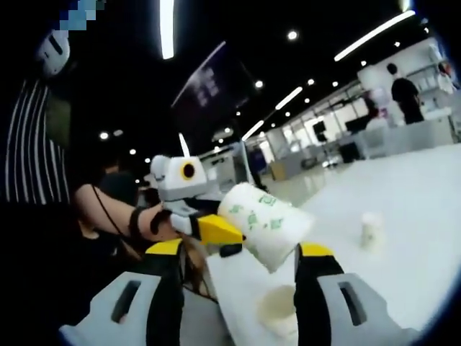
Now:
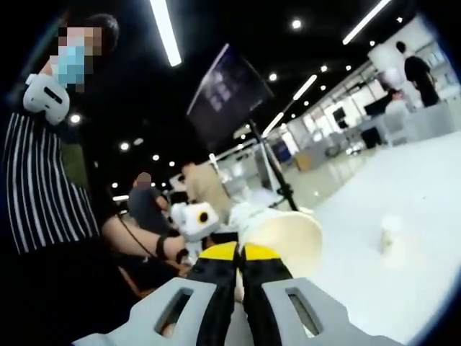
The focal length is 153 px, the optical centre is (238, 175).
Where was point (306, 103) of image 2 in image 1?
[287, 114]
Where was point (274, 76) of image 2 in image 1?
[260, 83]
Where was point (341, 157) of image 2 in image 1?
[316, 169]
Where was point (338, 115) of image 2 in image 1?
[318, 129]
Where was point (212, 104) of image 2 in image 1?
[198, 99]
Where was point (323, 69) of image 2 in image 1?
[310, 82]
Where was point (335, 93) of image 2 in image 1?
[318, 107]
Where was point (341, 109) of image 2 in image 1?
[321, 123]
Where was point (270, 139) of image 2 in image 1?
[248, 145]
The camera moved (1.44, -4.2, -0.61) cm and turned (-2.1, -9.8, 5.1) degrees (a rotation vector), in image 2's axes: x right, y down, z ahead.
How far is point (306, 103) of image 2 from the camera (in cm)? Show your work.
Same point in image 1: (287, 114)
Lens distortion: too large to triangulate
Depth by eye ≈ 526.5 cm
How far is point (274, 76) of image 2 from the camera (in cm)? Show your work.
Same point in image 1: (260, 83)
Lens distortion: too large to triangulate
Depth by eye ≈ 309.5 cm
